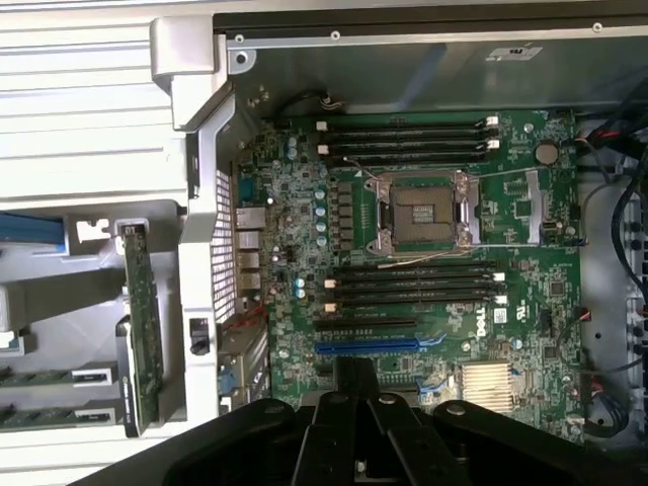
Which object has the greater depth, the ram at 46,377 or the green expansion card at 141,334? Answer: ram
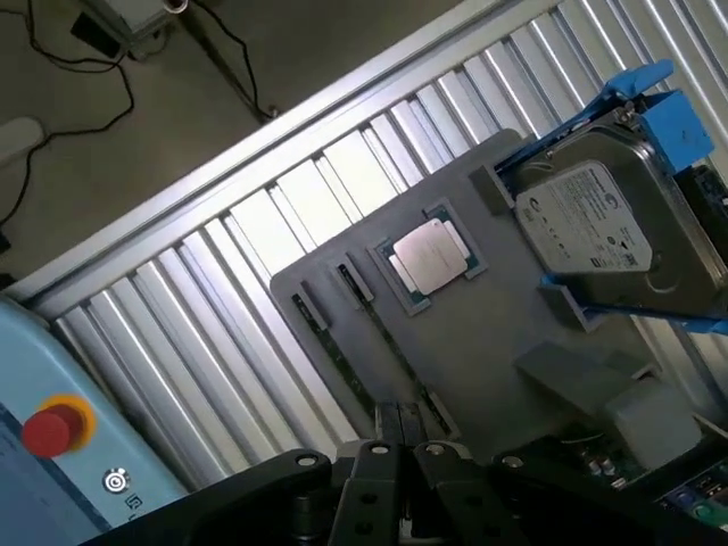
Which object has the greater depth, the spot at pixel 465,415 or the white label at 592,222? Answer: spot at pixel 465,415
